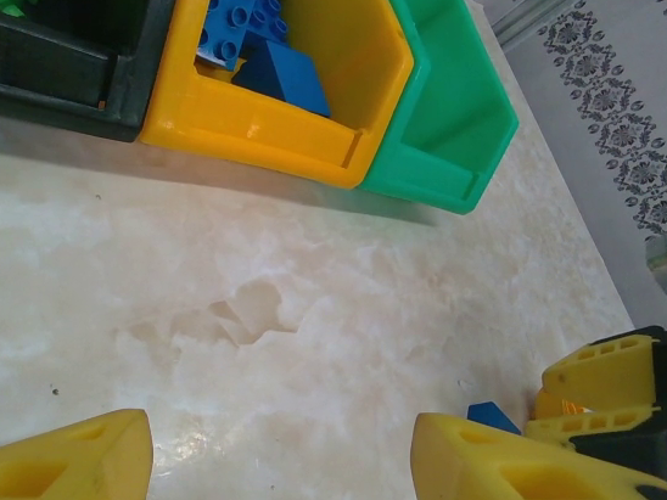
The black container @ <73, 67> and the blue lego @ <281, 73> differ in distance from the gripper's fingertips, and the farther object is the blue lego.
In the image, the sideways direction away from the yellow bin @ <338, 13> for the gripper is left.
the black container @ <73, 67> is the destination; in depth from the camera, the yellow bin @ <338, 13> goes closer
